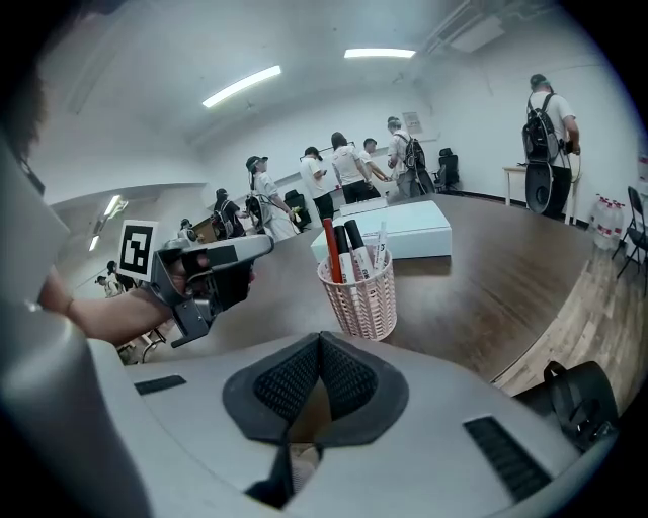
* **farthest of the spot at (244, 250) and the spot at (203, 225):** spot at (203, 225)
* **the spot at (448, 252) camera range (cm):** 26
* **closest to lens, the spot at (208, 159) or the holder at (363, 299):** holder at (363, 299)
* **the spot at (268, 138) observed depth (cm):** 282
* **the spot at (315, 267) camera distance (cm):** 41
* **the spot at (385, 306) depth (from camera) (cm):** 16
